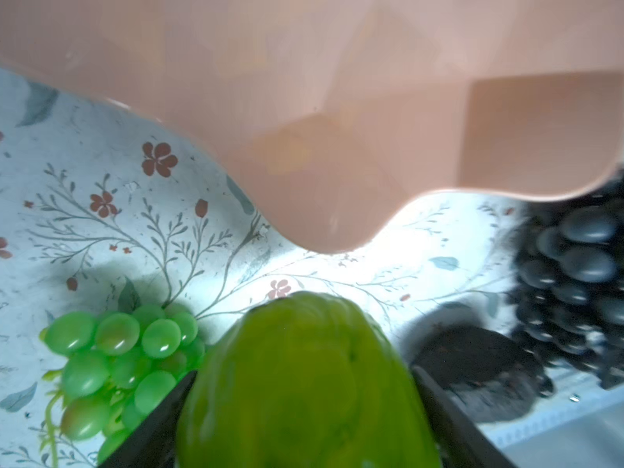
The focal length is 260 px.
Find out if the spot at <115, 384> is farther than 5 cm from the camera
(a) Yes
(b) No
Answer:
a
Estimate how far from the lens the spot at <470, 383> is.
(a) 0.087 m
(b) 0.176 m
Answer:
b
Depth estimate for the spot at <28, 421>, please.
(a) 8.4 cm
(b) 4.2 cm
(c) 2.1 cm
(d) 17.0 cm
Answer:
d
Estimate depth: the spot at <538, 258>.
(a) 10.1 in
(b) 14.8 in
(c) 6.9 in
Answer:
c
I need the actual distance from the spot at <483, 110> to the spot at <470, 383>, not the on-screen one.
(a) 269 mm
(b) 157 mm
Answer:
b
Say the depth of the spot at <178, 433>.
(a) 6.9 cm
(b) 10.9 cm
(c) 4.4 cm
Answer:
a
